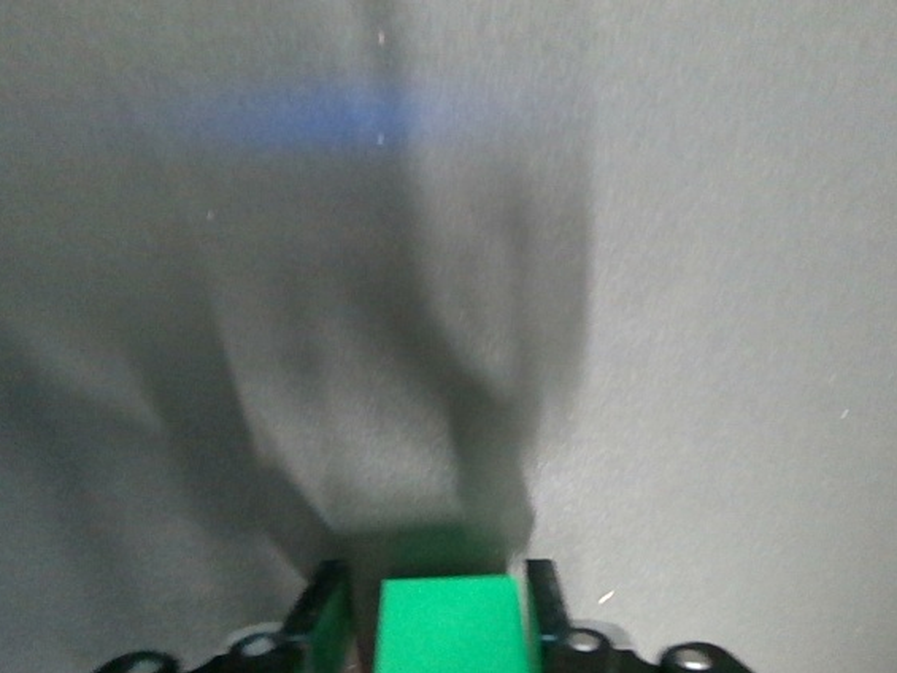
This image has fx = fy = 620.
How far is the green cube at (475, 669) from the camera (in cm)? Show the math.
Real span ≈ 3.3 cm
Edge pixels: (375, 669), (531, 669)
Apparent span = 531 − 375 = 156 px
Depth = focal length × real span / apparent span = 620 × 3.3 / 156 = 13.1 cm
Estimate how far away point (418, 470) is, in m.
0.15
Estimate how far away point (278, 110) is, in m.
0.10
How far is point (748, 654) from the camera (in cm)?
19.8
